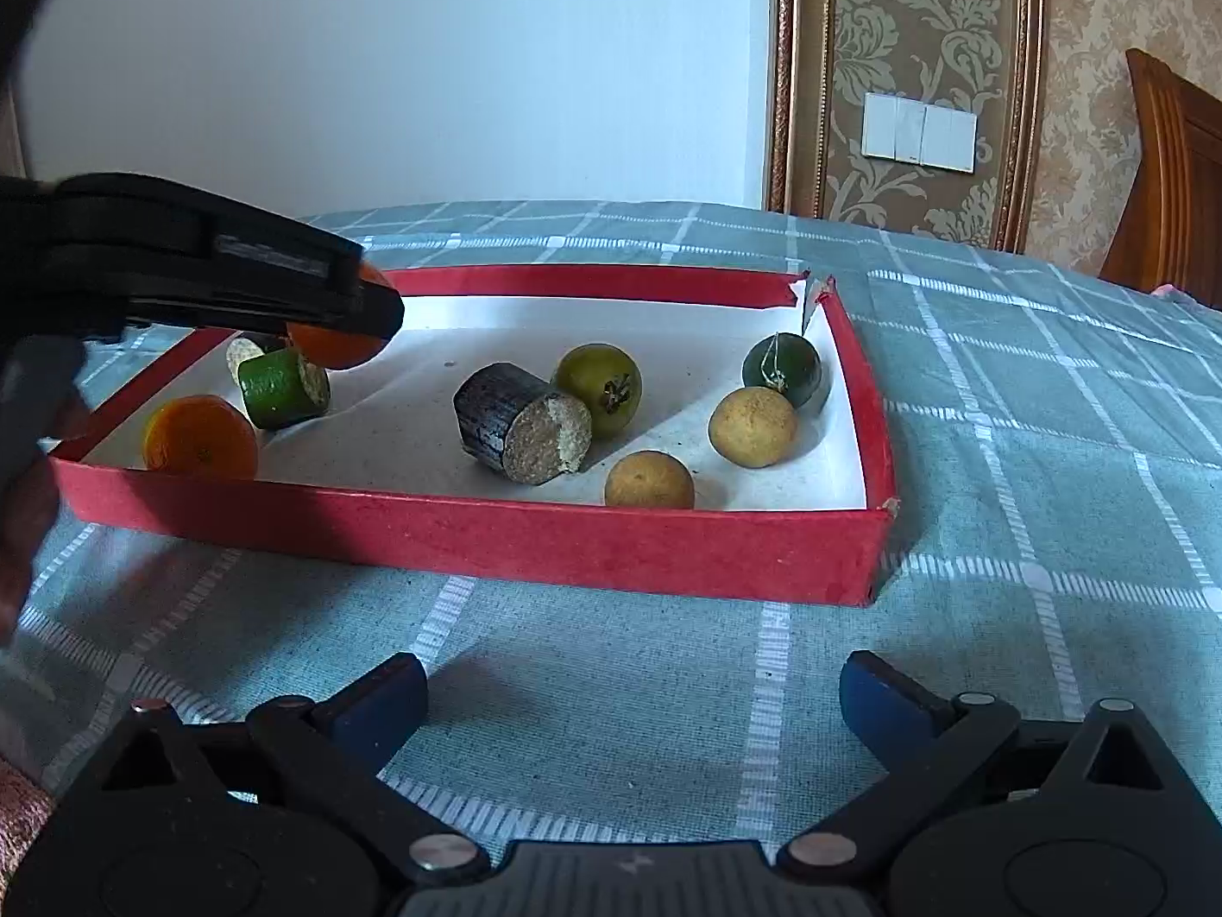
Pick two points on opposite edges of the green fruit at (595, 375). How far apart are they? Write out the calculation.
Real size ≈ 3.3 cm
Opposite edges: (575, 348), (630, 421)
Apparent size = √((630 - 575)² + (421 - 348)²) = 91 px
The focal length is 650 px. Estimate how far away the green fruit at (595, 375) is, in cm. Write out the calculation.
Depth = focal length × real size / apparent size = 650 × 3.3 / 91 = 23.6 cm
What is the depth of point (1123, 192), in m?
0.764
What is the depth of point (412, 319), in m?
0.326
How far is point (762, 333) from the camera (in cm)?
30.9
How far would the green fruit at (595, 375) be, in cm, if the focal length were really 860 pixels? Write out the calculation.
Depth = focal length × real size / apparent size = 860 × 3.3 / 91 = 31.2 cm
